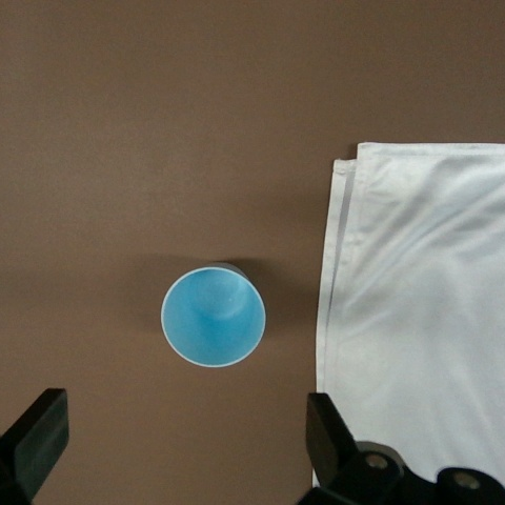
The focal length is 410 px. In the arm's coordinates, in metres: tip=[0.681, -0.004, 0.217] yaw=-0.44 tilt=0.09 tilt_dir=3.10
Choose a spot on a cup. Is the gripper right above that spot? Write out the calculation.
Cup: pixel (213, 316)
Spot straight below the gripper: (221, 295)
Gap right in the picture ≈ -0.008 m
Gap up in the picture ≈ -0.020 m
Picture right, in the arm's axes = (cos(yaw), sin(yaw)) = (cos(-0.44), sin(-0.44)) = (0.905, -0.426)
Picture up, in the arm's axes = (-sin(yaw), cos(yaw)) = (0.426, 0.905)
Move = gap right × picture right + gap up × picture up = -0.008 × (0.905, -0.426) + (-0.020) × (0.426, 0.905) = (-0.016, -0.015) m
New position = tip + move = (0.681, -0.004) + (-0.016, -0.015) = (0.665, -0.019) m
Length of the move = √((-0.016)² + (-0.015)²) = 0.022 m
Lined up (within 0.02 m)? 0.022 ≥ 0.02, so no
